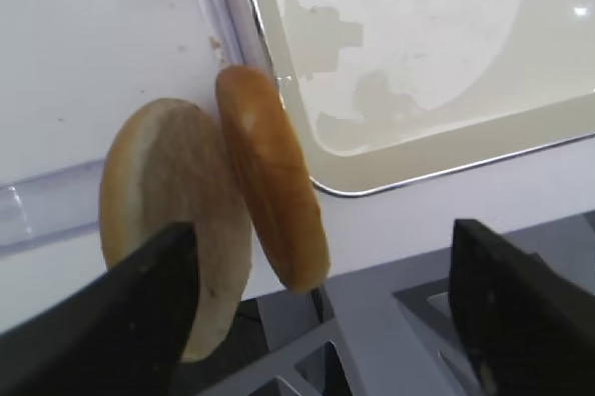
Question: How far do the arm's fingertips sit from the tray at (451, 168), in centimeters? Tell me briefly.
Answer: Around 12.3 centimetres to the tray at (451, 168).

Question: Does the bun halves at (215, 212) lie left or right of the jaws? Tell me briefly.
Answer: Left.

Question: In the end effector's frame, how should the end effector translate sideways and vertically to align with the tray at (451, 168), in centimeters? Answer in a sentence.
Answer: The in-plane displacement from the gripper axis to the tray at (451, 168) amounts to 6.0 centimetres to the right and 2.4 centimetres down.

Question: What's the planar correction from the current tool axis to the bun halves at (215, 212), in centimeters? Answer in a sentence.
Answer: Move the gripper 4.2 centimetres to the left and 2.6 centimetres down.

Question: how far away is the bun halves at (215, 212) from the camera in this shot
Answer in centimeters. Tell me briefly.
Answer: Looks like 19.5 centimetres.

